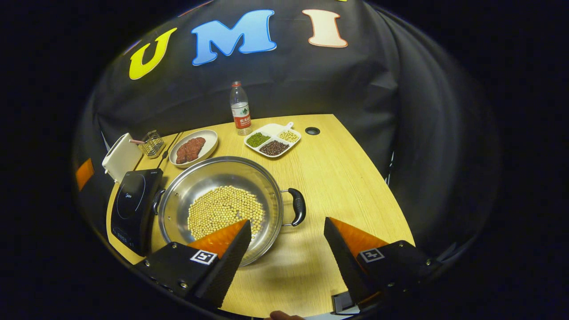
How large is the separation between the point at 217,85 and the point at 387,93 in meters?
0.725

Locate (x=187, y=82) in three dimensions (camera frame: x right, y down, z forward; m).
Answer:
(-0.419, -0.393, 0.400)

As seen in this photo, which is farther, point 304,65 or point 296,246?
point 304,65

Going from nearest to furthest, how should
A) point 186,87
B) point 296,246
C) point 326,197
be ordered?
point 296,246 < point 326,197 < point 186,87

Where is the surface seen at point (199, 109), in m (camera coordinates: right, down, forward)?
(-0.389, -0.280, 0.518)

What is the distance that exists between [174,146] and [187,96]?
261mm

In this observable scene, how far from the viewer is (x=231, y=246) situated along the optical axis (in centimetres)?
8.3

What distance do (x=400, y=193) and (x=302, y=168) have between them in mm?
552

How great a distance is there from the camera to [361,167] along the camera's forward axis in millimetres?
358

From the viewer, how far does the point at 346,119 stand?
23.38 inches

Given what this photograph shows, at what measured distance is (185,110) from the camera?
1.634 feet

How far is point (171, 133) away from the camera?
0.553 m

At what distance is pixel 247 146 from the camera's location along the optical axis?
462 mm

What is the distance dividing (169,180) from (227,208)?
283 mm

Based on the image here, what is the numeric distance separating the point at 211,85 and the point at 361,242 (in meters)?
0.676

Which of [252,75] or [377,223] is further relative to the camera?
[252,75]

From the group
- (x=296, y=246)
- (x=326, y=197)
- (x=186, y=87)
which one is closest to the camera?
(x=296, y=246)

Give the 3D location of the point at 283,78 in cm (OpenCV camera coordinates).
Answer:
(-0.8, -38.5, 47.4)

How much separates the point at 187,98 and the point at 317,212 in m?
0.693

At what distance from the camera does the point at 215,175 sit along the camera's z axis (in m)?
0.312

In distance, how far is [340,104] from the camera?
0.564m

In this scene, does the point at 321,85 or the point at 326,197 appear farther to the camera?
the point at 321,85

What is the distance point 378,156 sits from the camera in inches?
24.72
